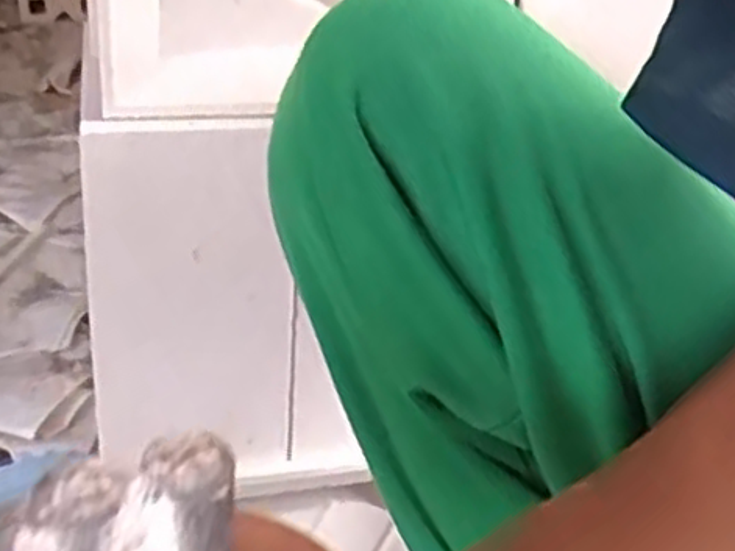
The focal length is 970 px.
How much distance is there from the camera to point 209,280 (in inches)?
18.92

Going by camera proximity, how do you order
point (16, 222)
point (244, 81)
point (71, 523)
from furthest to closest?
point (16, 222) → point (244, 81) → point (71, 523)

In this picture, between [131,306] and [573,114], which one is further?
[131,306]

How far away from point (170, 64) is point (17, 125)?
1173 millimetres

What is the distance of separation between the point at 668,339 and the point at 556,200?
6.8 cm

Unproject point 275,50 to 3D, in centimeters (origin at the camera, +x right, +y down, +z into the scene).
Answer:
(-4.6, -11.1, 46.8)

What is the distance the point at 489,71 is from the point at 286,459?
11.02 inches

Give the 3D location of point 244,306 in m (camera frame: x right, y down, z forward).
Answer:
(-0.062, 0.015, 0.495)

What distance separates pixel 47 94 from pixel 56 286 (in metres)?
0.650

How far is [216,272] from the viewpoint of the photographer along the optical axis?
479 mm

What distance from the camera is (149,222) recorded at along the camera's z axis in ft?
1.498

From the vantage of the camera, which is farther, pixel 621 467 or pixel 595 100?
pixel 595 100

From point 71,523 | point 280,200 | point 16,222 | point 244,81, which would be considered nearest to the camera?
point 71,523

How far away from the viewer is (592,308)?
35.4 centimetres

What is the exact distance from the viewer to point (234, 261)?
1.572 ft

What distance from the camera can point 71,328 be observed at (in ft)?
3.330

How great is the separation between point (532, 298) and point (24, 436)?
620 millimetres

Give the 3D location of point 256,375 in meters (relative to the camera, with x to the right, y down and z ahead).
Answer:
(-0.059, 0.051, 0.520)

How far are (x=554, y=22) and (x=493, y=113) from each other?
15.5 centimetres

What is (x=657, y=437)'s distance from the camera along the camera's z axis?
301mm

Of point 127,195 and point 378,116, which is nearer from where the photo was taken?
point 378,116

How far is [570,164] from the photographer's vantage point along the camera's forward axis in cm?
35.9

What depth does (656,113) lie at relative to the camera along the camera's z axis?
34.6 cm
